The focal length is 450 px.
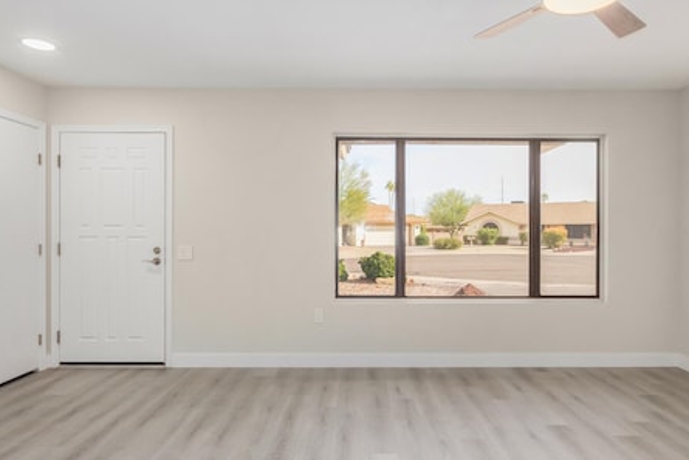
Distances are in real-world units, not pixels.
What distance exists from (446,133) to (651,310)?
2.51 metres

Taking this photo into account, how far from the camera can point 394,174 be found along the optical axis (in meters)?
4.37

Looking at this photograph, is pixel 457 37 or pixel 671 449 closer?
pixel 671 449

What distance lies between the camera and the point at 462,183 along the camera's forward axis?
437 centimetres

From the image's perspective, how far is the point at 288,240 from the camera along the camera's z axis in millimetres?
4242

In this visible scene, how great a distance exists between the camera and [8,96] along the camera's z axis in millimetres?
3845

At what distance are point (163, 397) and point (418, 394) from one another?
6.36 ft

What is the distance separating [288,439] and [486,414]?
1.34 m

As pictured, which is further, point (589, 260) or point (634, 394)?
point (589, 260)

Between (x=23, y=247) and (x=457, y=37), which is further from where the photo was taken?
(x=23, y=247)

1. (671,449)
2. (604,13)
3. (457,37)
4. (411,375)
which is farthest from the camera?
(411,375)

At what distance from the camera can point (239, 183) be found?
4.25 metres

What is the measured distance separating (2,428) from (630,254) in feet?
16.6

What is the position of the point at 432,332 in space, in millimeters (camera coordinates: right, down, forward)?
(825, 948, 4178)

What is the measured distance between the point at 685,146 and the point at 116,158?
205 inches

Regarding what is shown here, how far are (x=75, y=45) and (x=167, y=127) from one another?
1058 mm

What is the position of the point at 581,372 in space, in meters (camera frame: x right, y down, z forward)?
(2.12, 1.27, 3.97)

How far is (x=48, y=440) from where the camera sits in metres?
2.79

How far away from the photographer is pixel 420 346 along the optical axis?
4.18m

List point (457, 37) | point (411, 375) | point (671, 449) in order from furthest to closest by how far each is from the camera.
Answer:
point (411, 375) → point (457, 37) → point (671, 449)

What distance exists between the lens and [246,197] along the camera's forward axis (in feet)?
13.9

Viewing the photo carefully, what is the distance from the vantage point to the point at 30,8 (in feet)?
9.10

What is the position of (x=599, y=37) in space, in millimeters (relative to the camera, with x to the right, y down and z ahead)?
(1737, -1302, 3008)
